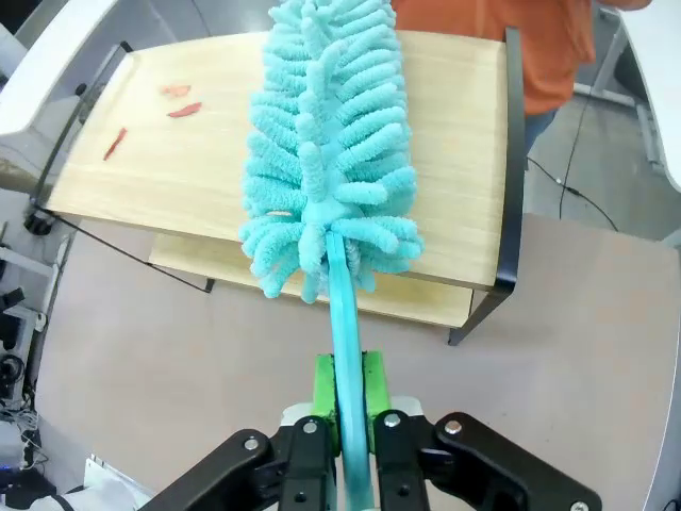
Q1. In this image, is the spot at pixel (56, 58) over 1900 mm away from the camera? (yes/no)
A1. no

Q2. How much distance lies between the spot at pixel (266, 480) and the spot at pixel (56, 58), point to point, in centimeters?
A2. 175.8 cm

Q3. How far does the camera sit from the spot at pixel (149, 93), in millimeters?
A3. 309 mm

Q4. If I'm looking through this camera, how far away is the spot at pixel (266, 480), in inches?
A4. 4.1 in

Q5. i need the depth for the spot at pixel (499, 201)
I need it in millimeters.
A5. 211 mm

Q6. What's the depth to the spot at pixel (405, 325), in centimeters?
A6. 53.7 cm

